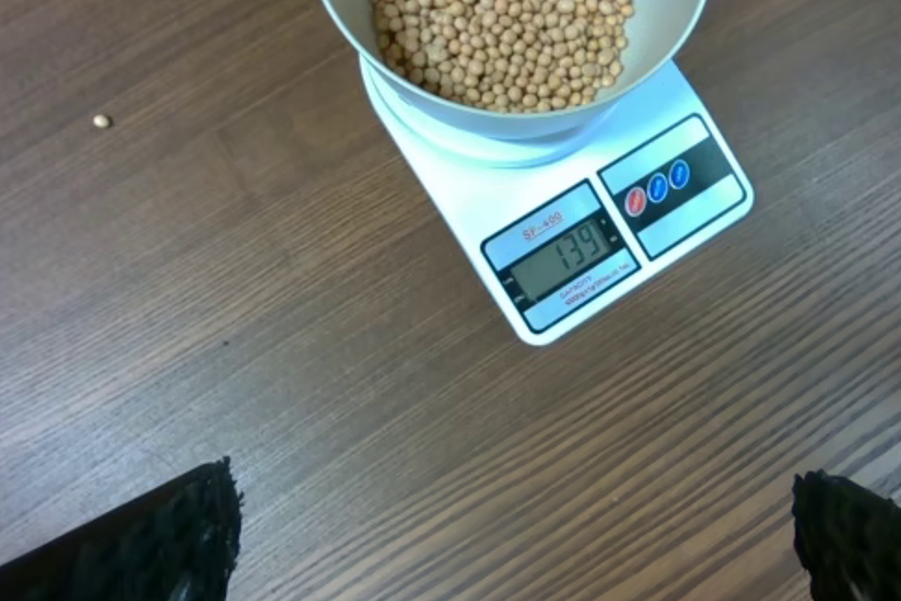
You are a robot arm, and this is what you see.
Depth of the white scale located at 577,210 from the viewer?
A: 55.0 centimeters B: 31.4 centimeters
B: 31.4 centimeters
Looking at the image, how far left or right of the fingertips is the white scale located at 577,210?
A: left 2.4 centimeters B: right 2.4 centimeters
B: right 2.4 centimeters
